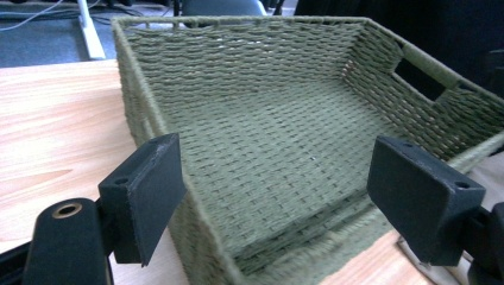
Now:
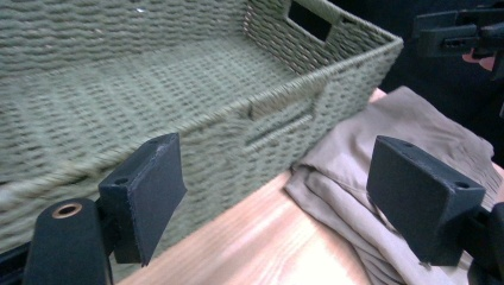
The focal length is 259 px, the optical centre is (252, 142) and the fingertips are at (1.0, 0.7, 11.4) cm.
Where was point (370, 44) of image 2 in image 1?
[489, 113]
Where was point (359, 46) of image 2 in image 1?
[475, 113]
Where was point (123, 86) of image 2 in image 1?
[246, 123]
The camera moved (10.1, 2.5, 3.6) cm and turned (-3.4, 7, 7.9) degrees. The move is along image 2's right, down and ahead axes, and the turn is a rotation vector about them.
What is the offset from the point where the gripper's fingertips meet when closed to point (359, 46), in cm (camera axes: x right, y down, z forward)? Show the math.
Same point in image 1: (475, 113)
Lens distortion: small
Without the rotation = (475, 113) rotated by (3.4, -7, -7.9) degrees = (421, 75)
Shift in x = 421 - 359 = 62 px
Pixels from centre = 421 - 252 = 169 px
Depth = (focal length * move right - pixels from centre * move ahead) / shift = (259 * 10.1 - 169 * 3.6) / 62 = (2615.9 - 608.4) / 62 = 2007.5 / 62 = 32.4 cm
Right of the camera ≈ 13.6 cm
Down from the camera ≈ -12.1 cm
Offset = (right, down, depth) - fingertips = (13.6, -12.1, 32.4) - (1.0, 0.7, 11.4) = (12.6, -12.8, 21.0) cm
Between the fingers? no
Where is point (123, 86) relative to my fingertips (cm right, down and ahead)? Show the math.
Same point in image 1: (246, 123)
Lens distortion: small
Without the rotation = (246, 123) rotated by (3.4, -7, -7.9) degrees = (210, 110)
Shift in x = 210 - 123 = 87 px
Pixels from centre = 210 - 252 = -42 px
Depth = (focal length * move right - pixels from centre * move ahead) / shift = (259 * 10.1 - (-42) * 3.6) / 87 = (2615.9 - (-151.2)) / 87 = 2767.1 / 87 = 31.8 cm
Right of the camera ≈ -16.0 cm
Down from the camera ≈ -7.0 cm
Offset = (right, down, depth) - fingertips = (-16.0, -7.0, 31.8) - (1.0, 0.7, 11.4) = (-17.0, -7.7, 20.4) cm
Between the fingers? no
